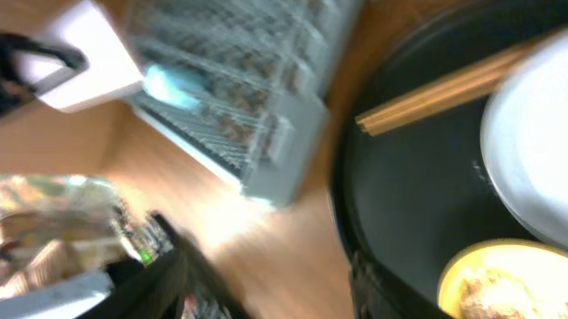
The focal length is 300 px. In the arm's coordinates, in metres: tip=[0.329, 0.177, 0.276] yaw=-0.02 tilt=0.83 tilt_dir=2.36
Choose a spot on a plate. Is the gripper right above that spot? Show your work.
Plate: at (533, 261)
Spot straight below the gripper: (439, 210)
Error right in the image ≈ 0.072 m
Error up in the image ≈ -0.036 m
Image right, in the arm's axes = (cos(yaw), sin(yaw)) = (cos(-0.02), sin(-0.02)) = (1.000, -0.020)
Image up, in the arm's axes = (-sin(yaw), cos(yaw)) = (0.020, 1.000)
Move = error right · image right + error up · image up = 0.072 · (1.000, -0.020) + (-0.036) · (0.020, 1.000) = (0.071, -0.037) m
New position = tip + move = (0.329, 0.177) + (0.071, -0.037) = (0.400, 0.140) m
Length of the move = √(0.071² + (-0.037)²) = 0.080 m
Lined up (within 0.02 m)? 0.080 ≥ 0.02, so no
